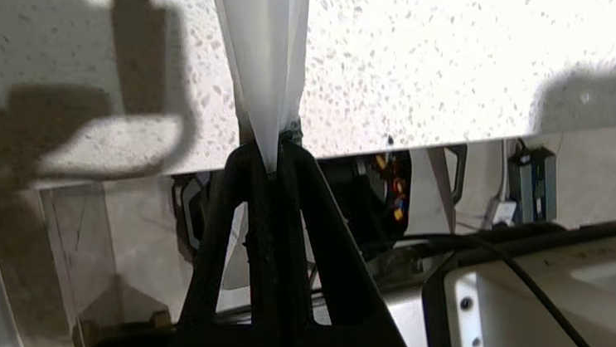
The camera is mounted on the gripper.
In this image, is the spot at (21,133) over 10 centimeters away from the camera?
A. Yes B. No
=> A
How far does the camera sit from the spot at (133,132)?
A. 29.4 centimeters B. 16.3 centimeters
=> A
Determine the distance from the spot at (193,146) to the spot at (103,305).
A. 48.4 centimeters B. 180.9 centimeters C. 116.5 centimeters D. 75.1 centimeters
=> C
